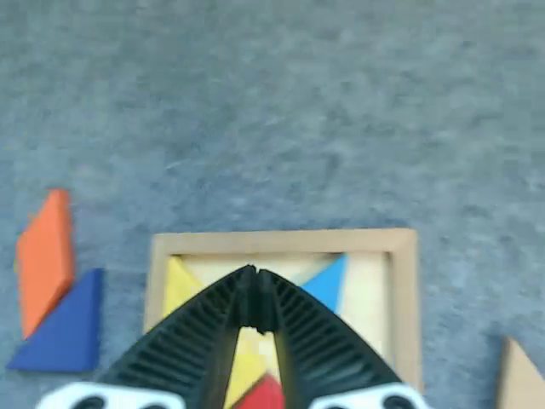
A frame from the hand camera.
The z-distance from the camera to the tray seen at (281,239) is 17.3 cm.
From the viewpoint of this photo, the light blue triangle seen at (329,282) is 16.7 cm away.
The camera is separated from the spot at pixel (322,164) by 18.4 cm.
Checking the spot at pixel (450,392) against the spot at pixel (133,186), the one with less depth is the spot at pixel (450,392).
